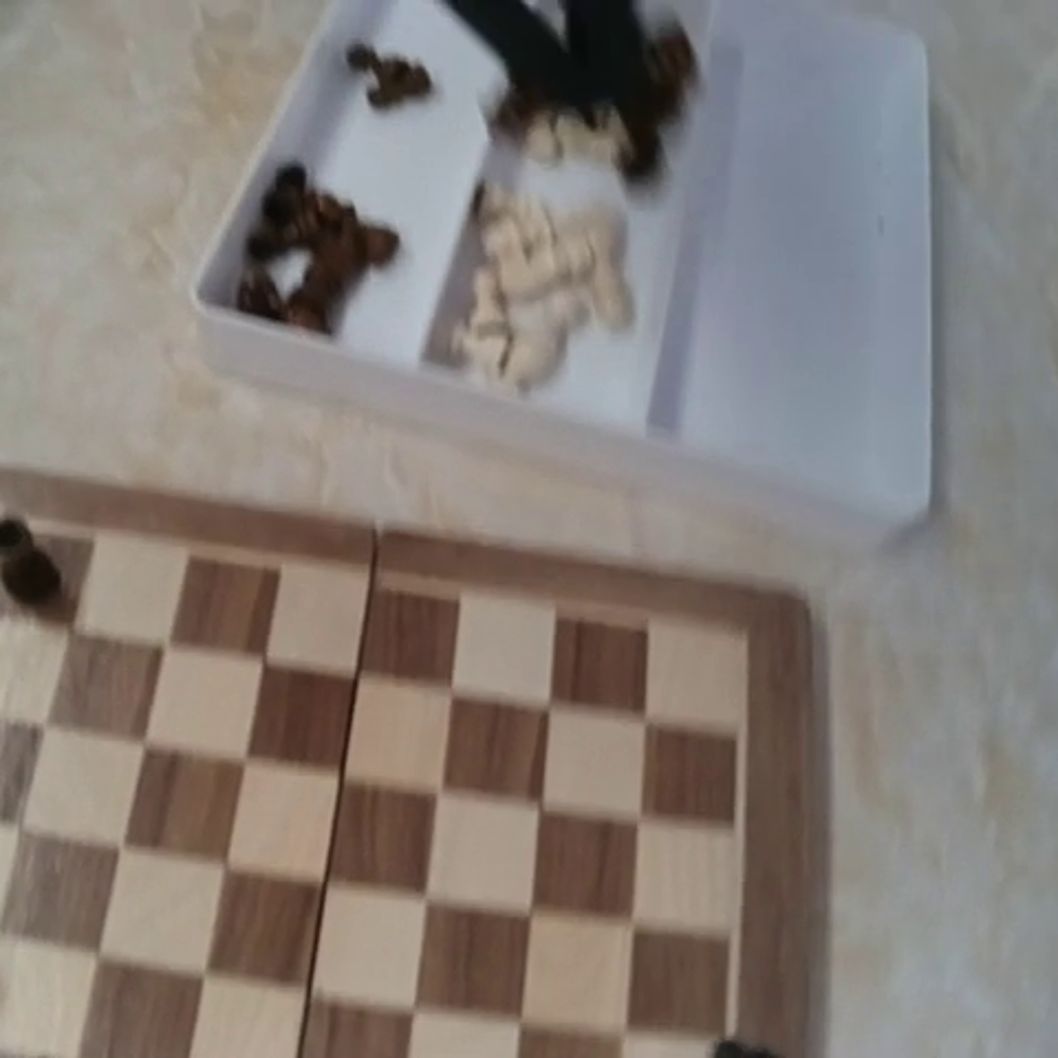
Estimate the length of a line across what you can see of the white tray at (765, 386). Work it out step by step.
Physical size ≈ 26.8 cm
Edges: (269, 131), (929, 298)
Size in the image = √((929 − 269)² + (298 − 131)²) = 681 px
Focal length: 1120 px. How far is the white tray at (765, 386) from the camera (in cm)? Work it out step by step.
Distance from the camera = focal length × physical size ÷ size in the image = 1120 × 26.8 ÷ 681 = 44.1 cm
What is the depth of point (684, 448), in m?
0.366
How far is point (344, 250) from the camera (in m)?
0.423
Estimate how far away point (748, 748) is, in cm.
33.2
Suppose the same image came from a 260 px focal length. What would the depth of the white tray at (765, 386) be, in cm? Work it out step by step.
Distance from the camera = focal length × physical size ÷ size in the image = 260 × 26.8 ÷ 681 = 10.2 cm
